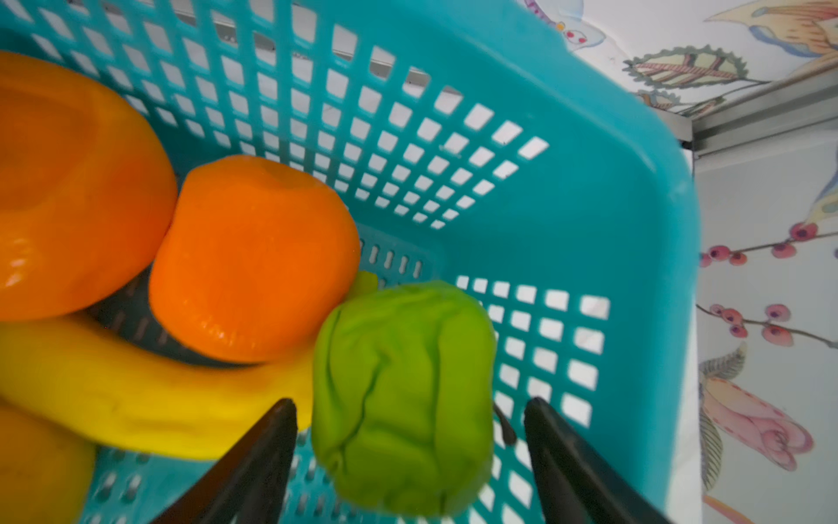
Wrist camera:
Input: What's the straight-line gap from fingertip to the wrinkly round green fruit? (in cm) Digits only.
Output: 2.0
